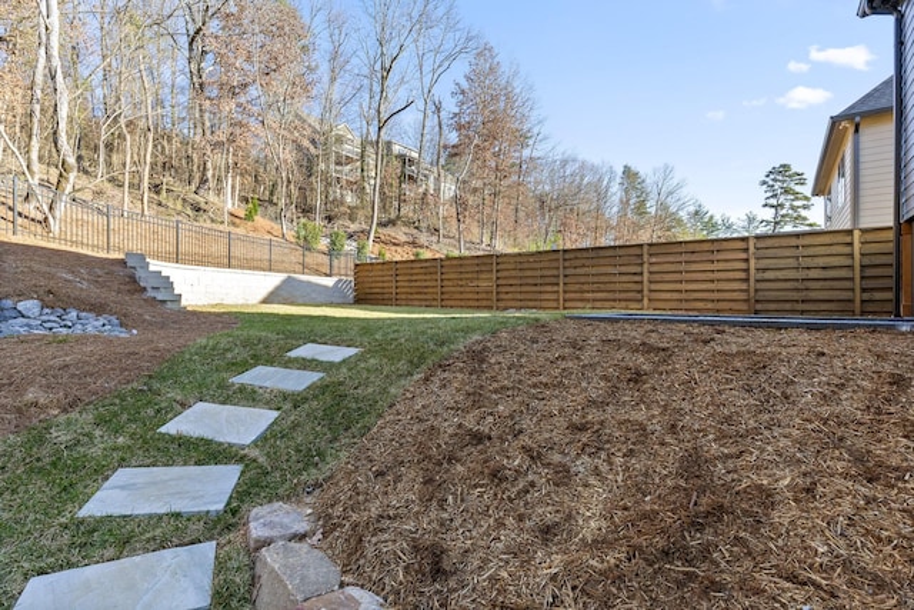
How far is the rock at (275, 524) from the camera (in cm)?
173.0
